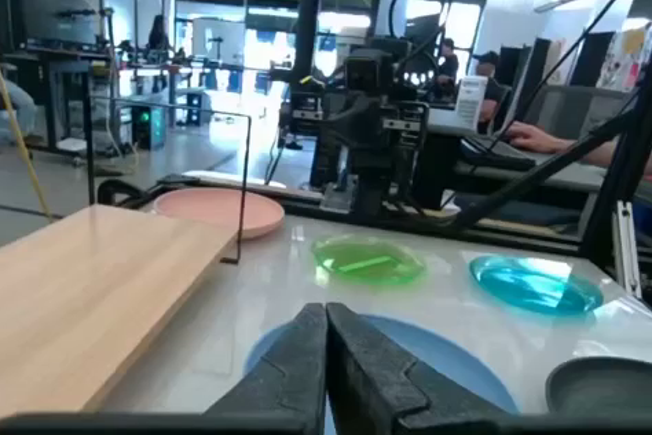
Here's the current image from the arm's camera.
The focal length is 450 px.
The black plate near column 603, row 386 closer than 30 in to the fingertips? Answer yes or no.
Answer: yes
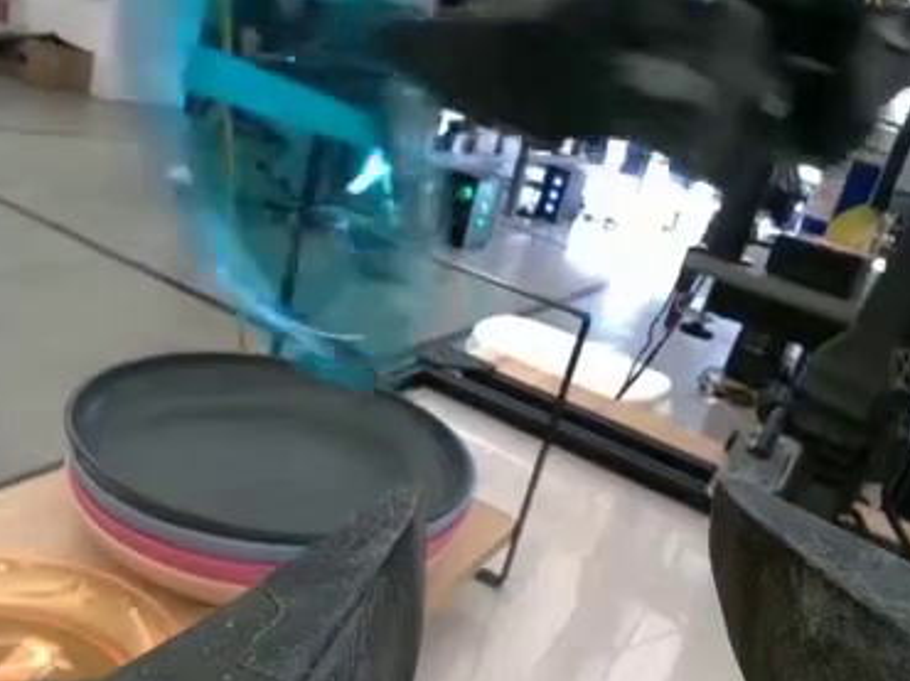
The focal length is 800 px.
The black plate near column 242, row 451 closer than 9 in to the fingertips? Answer yes or no.
Answer: no
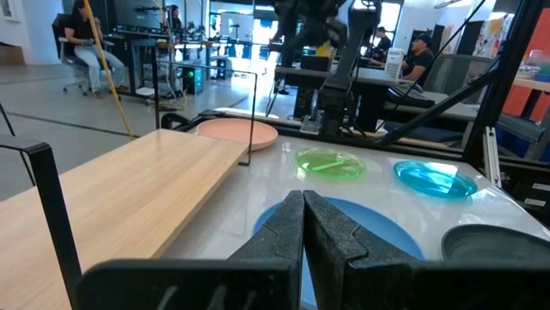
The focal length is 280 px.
The black plate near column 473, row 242 closer than 35 in to the fingertips? Answer yes or no.
Answer: yes
